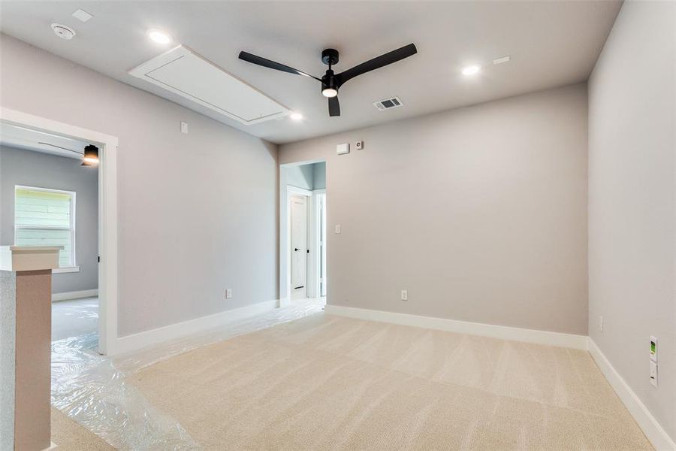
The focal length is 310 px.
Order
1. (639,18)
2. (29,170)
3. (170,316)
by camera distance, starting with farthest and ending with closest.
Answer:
(29,170)
(170,316)
(639,18)

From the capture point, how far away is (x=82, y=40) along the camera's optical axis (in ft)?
8.13

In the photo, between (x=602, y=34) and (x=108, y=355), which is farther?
(x=108, y=355)

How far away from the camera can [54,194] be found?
5.70 metres

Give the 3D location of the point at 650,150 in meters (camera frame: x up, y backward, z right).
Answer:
(0.41, -1.69, 1.72)

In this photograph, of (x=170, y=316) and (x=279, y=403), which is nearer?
(x=279, y=403)

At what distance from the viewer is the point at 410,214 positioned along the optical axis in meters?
4.05

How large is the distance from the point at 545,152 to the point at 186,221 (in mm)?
4144

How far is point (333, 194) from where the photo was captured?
184 inches

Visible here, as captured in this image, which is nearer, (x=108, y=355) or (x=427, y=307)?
(x=108, y=355)

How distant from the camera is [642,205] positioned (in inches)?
70.3

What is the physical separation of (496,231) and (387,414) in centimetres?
244

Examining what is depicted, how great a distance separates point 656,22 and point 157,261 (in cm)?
434

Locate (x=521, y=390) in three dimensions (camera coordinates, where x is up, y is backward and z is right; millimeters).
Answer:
(-1206, -2250, 1344)

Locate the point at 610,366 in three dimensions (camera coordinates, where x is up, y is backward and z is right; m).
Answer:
(-1.08, -2.36, 2.09)

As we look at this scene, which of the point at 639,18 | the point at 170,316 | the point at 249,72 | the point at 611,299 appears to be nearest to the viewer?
the point at 639,18

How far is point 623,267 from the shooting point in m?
2.10

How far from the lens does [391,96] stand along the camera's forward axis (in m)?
3.43

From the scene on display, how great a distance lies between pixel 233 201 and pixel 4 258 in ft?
9.94

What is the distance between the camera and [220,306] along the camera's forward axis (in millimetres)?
4109

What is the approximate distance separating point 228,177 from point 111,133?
57.7 inches

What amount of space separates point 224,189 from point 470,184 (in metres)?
3.19

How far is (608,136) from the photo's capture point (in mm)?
2408
